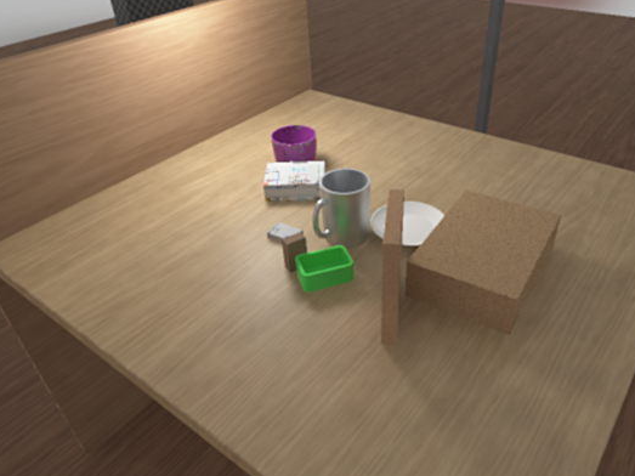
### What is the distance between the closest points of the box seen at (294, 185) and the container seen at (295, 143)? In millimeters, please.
16 mm

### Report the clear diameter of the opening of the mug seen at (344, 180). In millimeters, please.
76 mm

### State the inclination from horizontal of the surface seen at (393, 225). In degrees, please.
0°

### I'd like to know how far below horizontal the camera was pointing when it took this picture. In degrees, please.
36°

